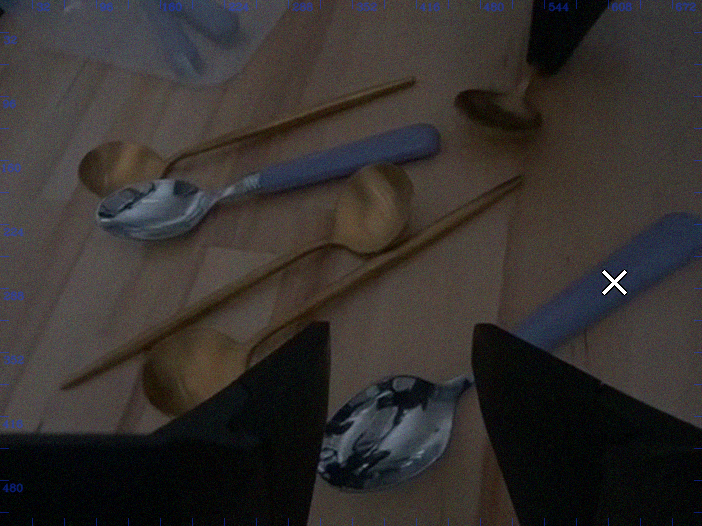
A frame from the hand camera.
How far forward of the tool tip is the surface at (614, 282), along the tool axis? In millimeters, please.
Roughly 69 millimetres.
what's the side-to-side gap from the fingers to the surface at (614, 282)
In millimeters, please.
Right: 84 millimetres.
